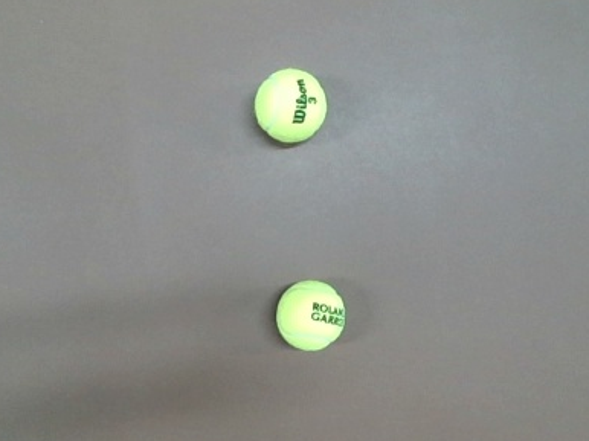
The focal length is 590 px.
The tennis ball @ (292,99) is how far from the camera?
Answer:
0.539 m
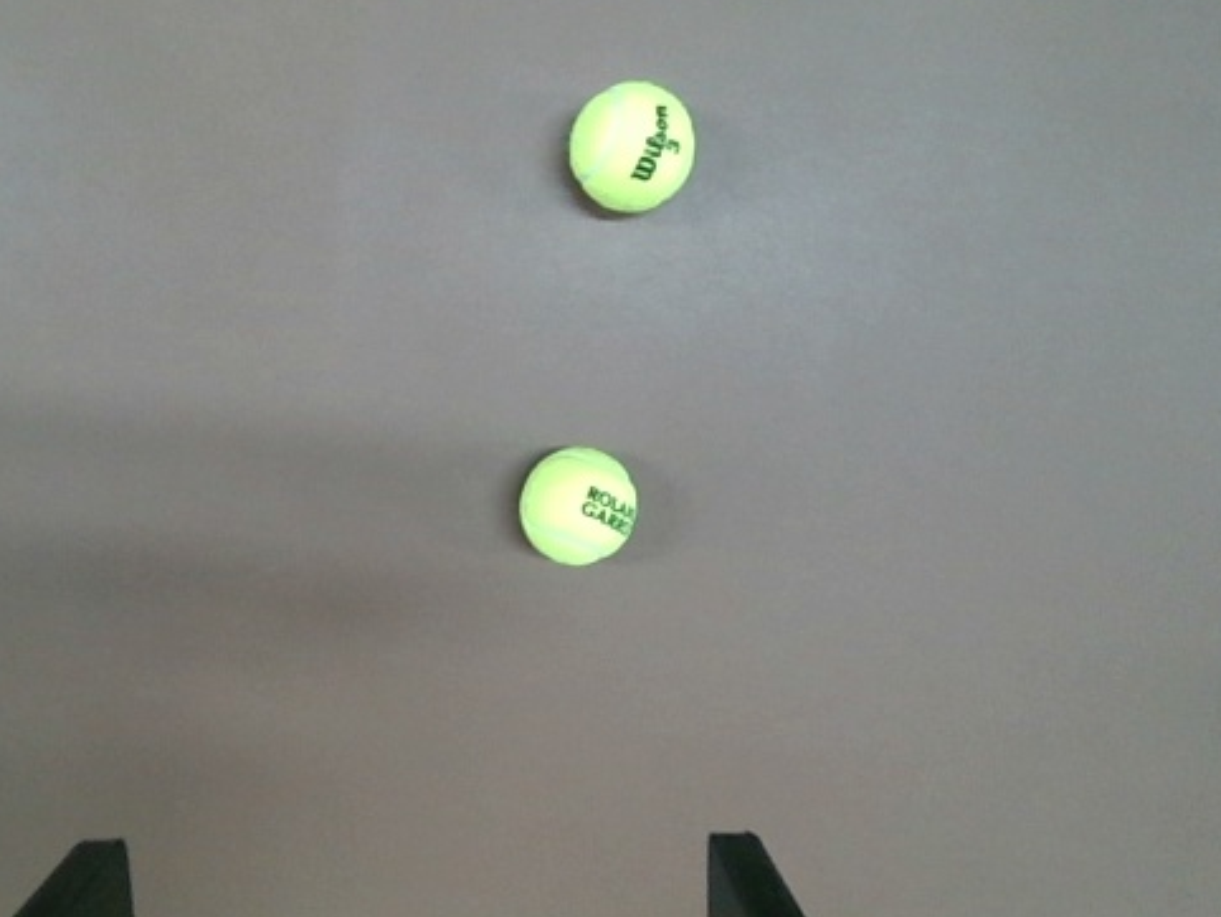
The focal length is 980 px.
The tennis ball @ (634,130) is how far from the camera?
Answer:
0.515 m
